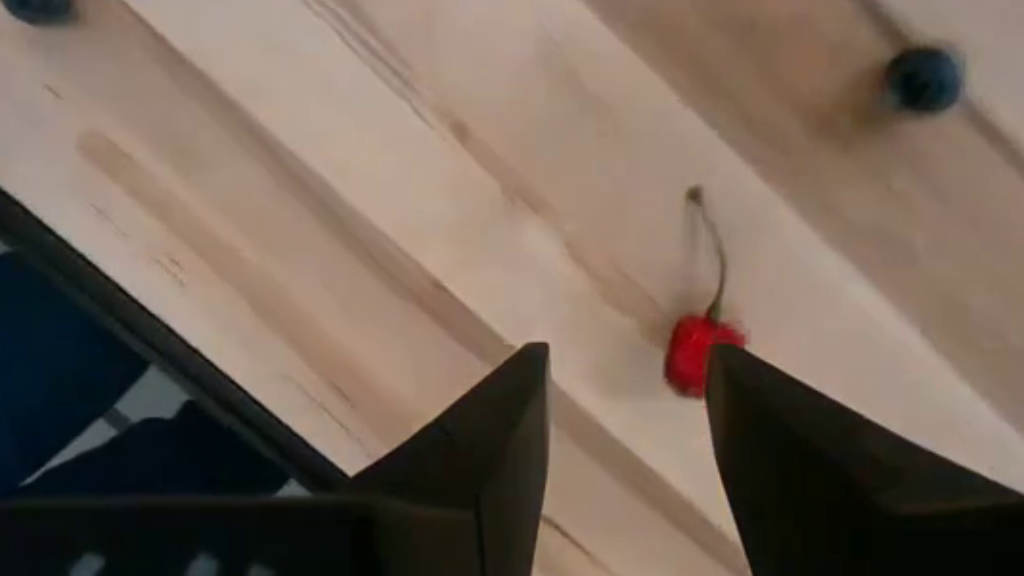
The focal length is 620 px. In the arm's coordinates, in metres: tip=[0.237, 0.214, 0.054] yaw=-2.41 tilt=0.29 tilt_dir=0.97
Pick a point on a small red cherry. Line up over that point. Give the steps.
Small red cherry: pixel (691, 353)
Going straight down, the gripper lands at: (684, 241)
Error right in the picture: about 0.005 m
Error up in the picture: about -0.027 m
Picture right, in the arm's axes = (cos(yaw), sin(yaw)) = (cos(-2.41), sin(-2.41)) = (-0.744, -0.668)
Picture up, in the arm's axes = (-sin(yaw), cos(yaw)) = (0.668, -0.744)
Move = error right * picture right + error up * picture up = 0.005 * (-0.744, -0.668) + (-0.027) * (0.668, -0.744) = (-0.022, 0.017) m
Goal = tip + move = (0.237, 0.214) + (-0.022, 0.017) = (0.215, 0.231) m
Length of the move = sqrt((-0.022)^2 + 0.017^2) = 0.028 m
Already lined up (within 0.02 m)? 0.028 >= 0.02, so no
